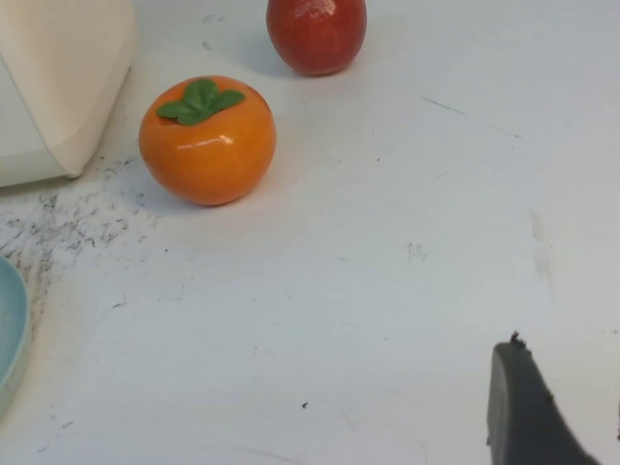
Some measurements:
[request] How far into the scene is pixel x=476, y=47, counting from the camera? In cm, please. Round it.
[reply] Approximately 47 centimetres.
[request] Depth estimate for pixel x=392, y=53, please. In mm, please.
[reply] Looks like 487 millimetres.
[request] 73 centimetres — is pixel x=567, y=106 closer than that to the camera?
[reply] Yes
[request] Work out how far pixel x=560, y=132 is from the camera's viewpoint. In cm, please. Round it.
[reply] Close to 37 centimetres.
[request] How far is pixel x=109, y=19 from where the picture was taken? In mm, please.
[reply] 459 millimetres or so.
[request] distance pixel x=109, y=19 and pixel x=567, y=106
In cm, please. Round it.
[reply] Roughly 34 centimetres in a straight line.
